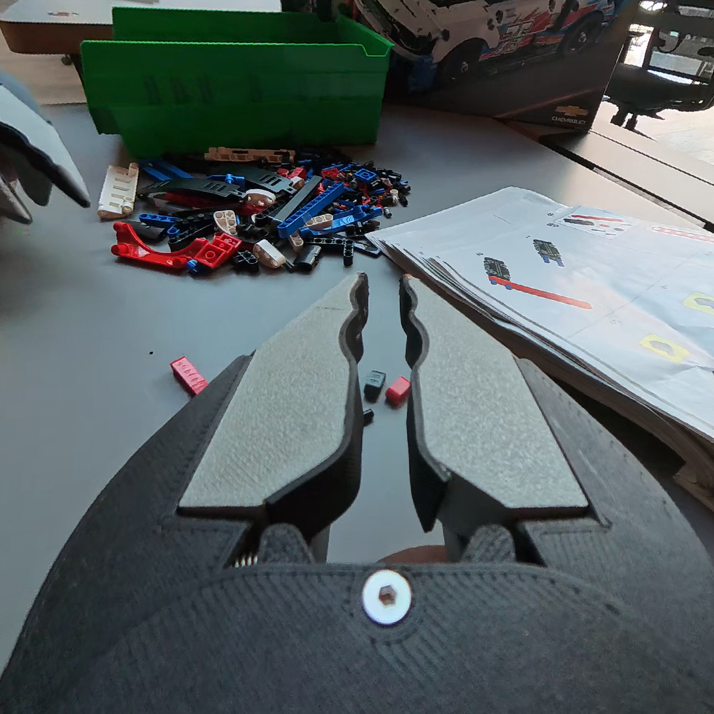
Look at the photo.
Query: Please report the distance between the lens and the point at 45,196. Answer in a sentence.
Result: The point at 45,196 has a depth from the camera of 28.9 cm.
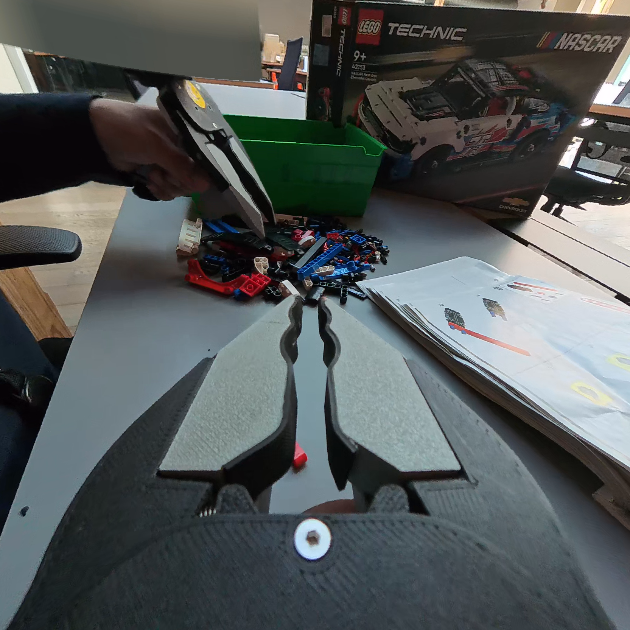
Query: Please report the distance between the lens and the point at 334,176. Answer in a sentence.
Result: The point at 334,176 has a depth from the camera of 45.9 cm.
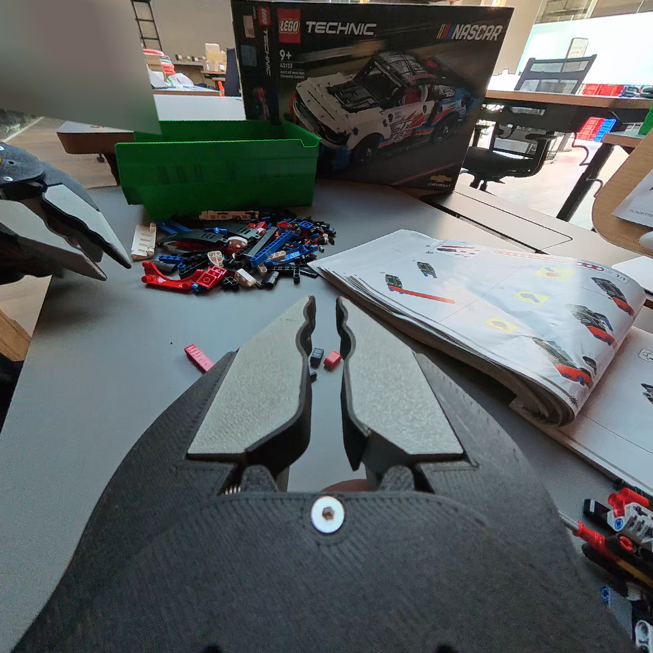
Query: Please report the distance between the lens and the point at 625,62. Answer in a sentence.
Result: The point at 625,62 has a depth from the camera of 405.7 cm.
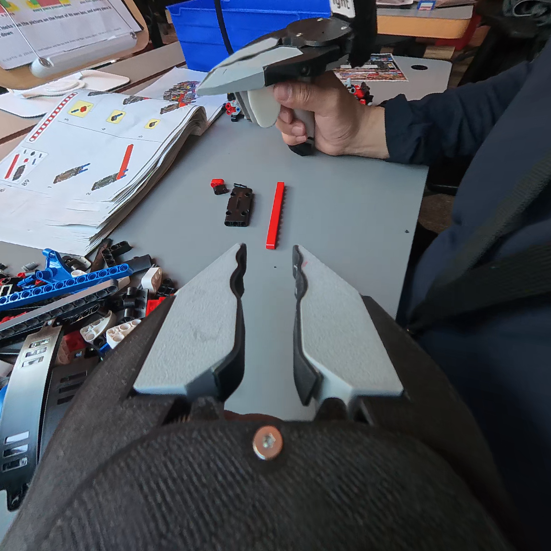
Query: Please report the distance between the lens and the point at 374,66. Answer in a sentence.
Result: The point at 374,66 has a depth from the camera of 55.1 cm.
